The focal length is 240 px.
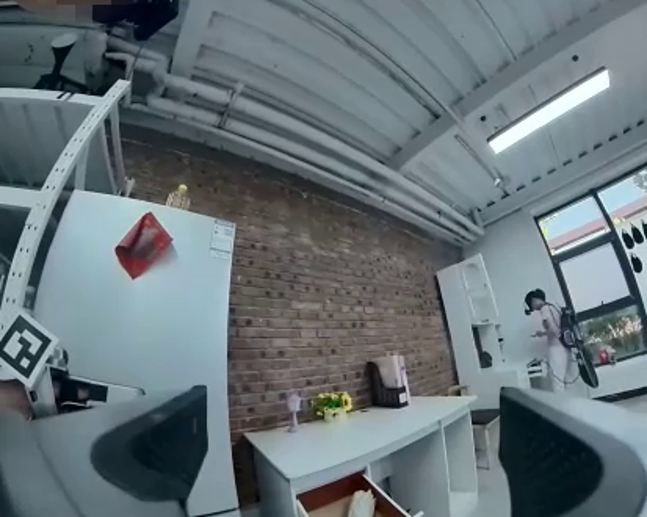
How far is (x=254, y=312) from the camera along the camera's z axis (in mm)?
1348

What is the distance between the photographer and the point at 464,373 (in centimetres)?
199.7

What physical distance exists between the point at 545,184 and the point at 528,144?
2.888 feet

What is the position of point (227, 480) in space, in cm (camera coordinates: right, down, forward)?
(-26.6, 56.8, 45.3)

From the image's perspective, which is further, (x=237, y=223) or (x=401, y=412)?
(x=237, y=223)

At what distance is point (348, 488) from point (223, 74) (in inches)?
101.03

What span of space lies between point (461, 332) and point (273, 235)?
2062 millimetres

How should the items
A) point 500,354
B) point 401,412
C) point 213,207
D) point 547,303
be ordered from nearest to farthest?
1. point 401,412
2. point 213,207
3. point 547,303
4. point 500,354

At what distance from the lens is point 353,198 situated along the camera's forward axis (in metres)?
2.362

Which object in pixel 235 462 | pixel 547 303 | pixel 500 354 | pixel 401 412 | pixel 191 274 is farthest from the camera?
pixel 500 354

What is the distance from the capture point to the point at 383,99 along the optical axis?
1775 mm

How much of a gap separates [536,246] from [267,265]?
11.176 ft

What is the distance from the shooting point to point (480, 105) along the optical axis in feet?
5.015

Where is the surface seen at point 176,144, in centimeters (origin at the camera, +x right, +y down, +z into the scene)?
(-106.7, -82.3, 151.1)

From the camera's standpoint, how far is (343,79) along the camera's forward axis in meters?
1.617

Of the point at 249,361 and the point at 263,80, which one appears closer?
the point at 249,361

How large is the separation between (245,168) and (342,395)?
5.654 feet

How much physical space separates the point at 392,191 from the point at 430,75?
1.088 meters

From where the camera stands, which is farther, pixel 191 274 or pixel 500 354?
pixel 500 354

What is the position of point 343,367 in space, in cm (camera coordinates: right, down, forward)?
(13.0, 73.6, 149.5)

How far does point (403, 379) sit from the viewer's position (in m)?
1.362

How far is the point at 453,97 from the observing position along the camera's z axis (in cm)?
168.5

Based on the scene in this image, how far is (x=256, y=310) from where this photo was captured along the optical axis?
135.9 cm
